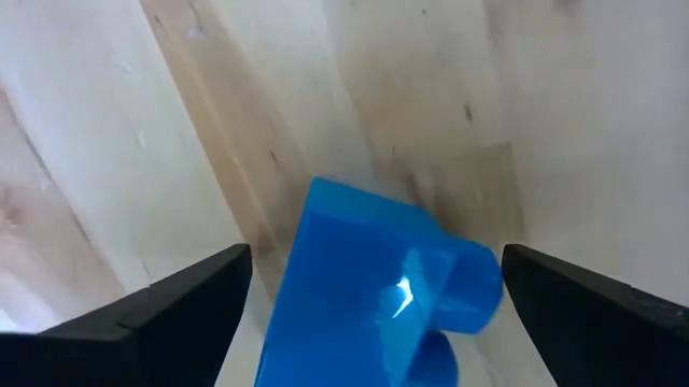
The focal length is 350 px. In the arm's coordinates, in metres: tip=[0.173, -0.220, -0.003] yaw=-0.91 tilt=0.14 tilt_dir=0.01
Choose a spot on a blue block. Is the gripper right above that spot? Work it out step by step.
Blue block: at (391, 283)
Spot straight below the gripper: (379, 257)
Gap right in the picture ~ -0.001 m
Gap up in the picture ~ 0.003 m
Picture right, in the arm's axes = (cos(yaw), sin(yaw)) = (cos(-0.91), sin(-0.91)) = (0.614, -0.790)
Picture up, in the arm's axes = (-sin(yaw), cos(yaw)) = (0.790, 0.614)
Move = gap right * picture right + gap up * picture up = -0.001 * (0.614, -0.790) + 0.003 * (0.790, 0.614) = (0.002, 0.003) m
Goal = tip + move = (0.173, -0.220) + (0.002, 0.003) = (0.175, -0.217) m
Length of the move = sqrt(0.002**2 + 0.003**2) = 0.004 m
Lined up (within 0.02 m)? 0.004 < 0.02, so yes
